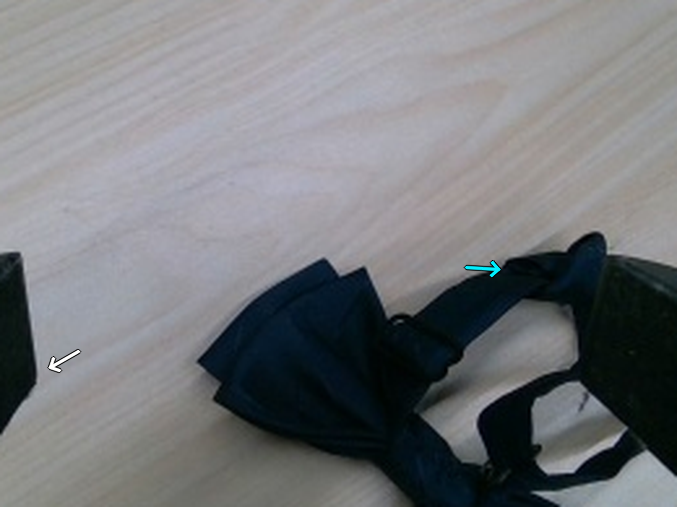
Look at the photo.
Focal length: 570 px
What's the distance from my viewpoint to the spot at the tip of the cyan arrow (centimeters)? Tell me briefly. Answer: 18.1 cm, roughly.
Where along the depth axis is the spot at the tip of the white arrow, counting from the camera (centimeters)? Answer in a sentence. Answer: I'd say 15.3 cm.
